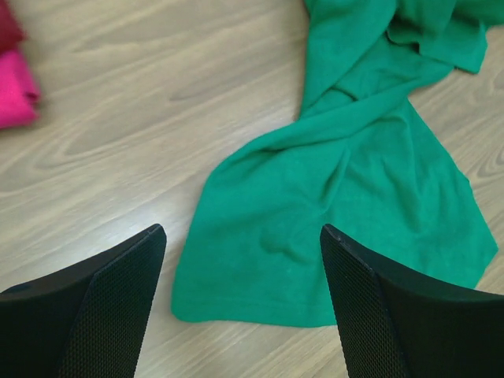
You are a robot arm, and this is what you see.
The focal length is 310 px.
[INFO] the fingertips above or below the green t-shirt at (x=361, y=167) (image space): below
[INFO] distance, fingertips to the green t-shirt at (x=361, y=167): 7 in
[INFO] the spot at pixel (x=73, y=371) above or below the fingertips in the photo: below
